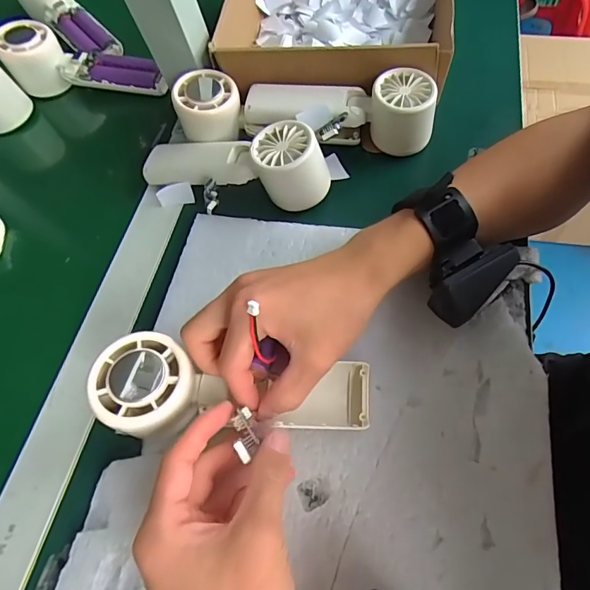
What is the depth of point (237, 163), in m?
0.344
